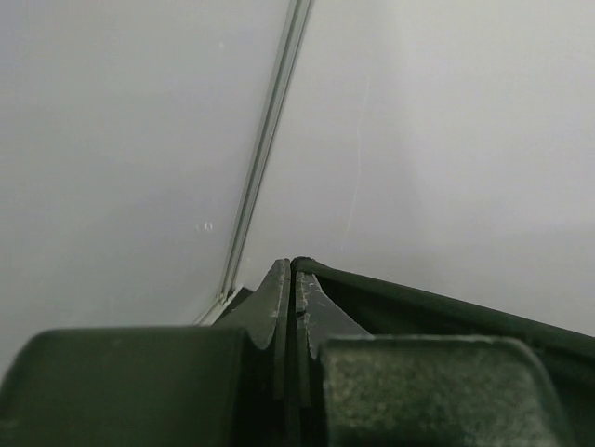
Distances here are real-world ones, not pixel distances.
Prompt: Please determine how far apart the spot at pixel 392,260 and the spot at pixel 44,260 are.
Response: 63.6 cm

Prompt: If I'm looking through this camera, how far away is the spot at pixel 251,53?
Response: 56.9 cm

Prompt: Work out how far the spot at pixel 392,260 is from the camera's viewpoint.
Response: 79.2 cm

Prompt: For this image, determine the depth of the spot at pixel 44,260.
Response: 34.4 cm

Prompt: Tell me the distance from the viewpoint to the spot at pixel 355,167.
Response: 73.1 cm

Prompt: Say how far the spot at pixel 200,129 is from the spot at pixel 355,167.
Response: 33.4 cm

